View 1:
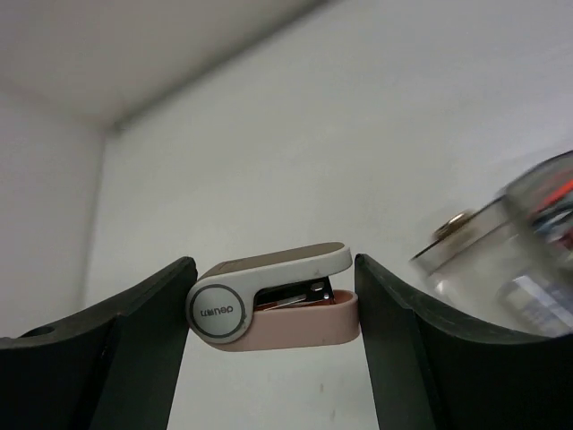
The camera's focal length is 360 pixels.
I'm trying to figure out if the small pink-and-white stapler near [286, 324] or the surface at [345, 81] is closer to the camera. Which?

The small pink-and-white stapler near [286, 324].

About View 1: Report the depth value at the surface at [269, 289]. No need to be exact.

About 5 inches.

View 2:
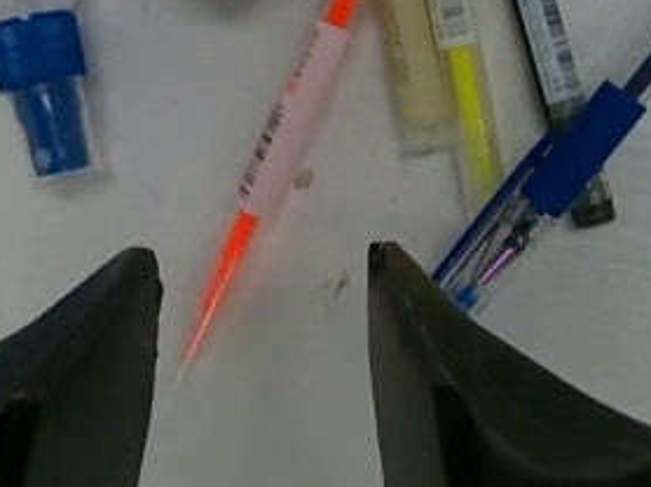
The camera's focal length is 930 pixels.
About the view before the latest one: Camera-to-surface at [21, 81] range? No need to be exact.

About 25 inches.

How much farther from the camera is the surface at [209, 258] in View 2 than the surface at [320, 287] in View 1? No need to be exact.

4 inches.

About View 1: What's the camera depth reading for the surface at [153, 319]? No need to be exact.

About 4 inches.

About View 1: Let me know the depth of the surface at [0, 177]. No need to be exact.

About 25 inches.

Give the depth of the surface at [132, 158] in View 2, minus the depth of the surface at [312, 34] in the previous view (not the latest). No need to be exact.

-10 inches.

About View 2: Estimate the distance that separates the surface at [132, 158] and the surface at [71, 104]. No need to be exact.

About 1 inch.

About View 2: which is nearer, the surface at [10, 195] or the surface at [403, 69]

The surface at [403, 69].

